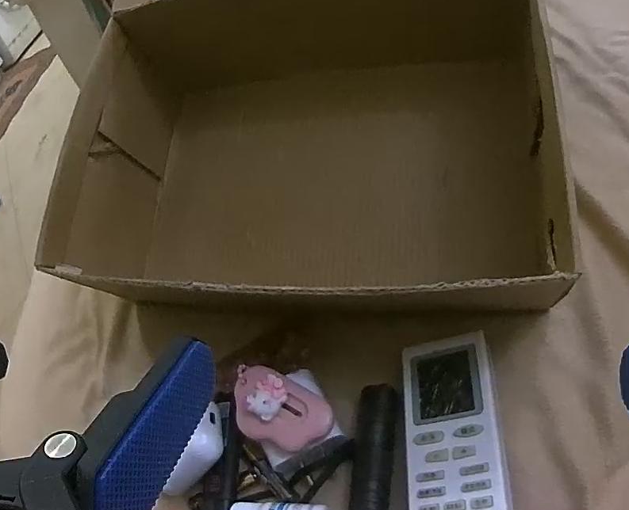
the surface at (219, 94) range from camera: 36.8 centimetres.
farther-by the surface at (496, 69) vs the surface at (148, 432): 20.9 centimetres.
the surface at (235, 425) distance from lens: 24.9 centimetres.
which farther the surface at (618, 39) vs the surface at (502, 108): The surface at (618, 39).
